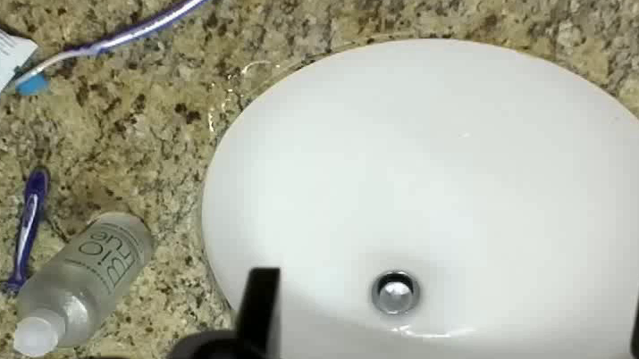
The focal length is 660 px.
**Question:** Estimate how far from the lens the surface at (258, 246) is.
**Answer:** 56.4 centimeters

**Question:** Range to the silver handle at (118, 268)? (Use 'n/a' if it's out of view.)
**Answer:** n/a

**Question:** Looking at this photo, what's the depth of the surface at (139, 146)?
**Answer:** 54.3 centimeters

